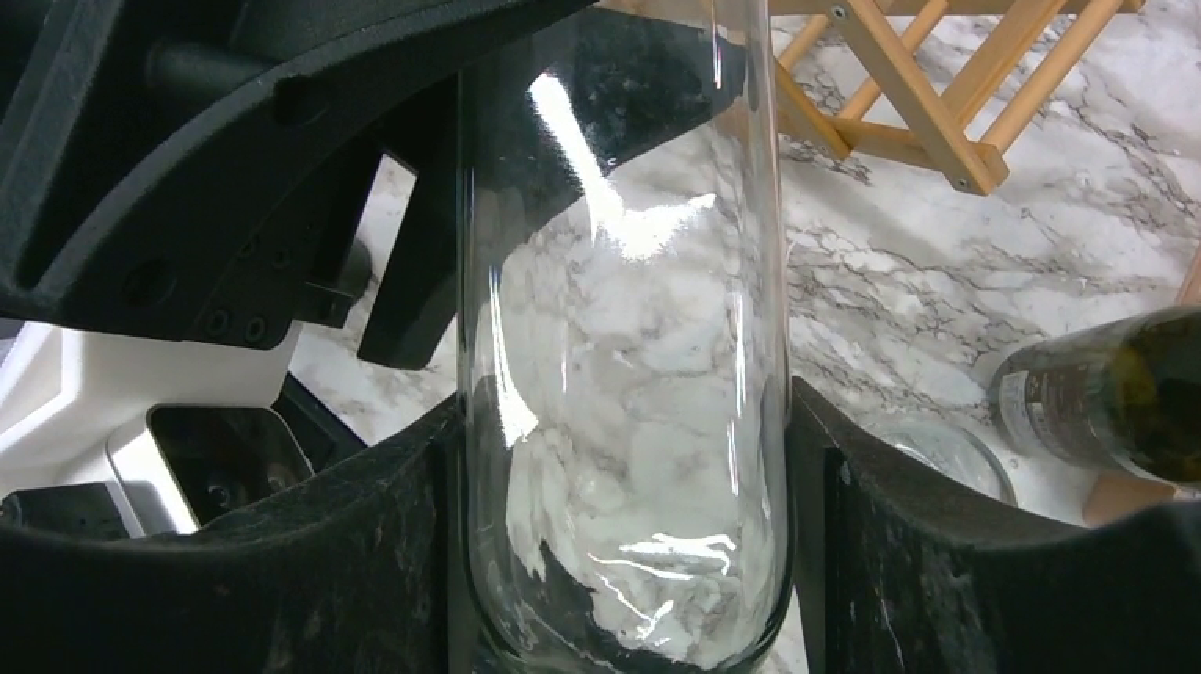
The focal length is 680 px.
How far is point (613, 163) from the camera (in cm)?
12.1
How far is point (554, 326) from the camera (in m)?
0.117
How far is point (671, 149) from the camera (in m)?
0.122
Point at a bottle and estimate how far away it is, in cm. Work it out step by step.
Position in the image: (1175, 395)
Edge pixels: (1146, 477), (1180, 306)
Size in pixels = √((1180 - 1146)² + (477 - 306)²) = 174 px
True size ≈ 6.8 cm
Depth = focal length × true size / size in pixels = 680 × 6.8 / 174 = 26.6 cm
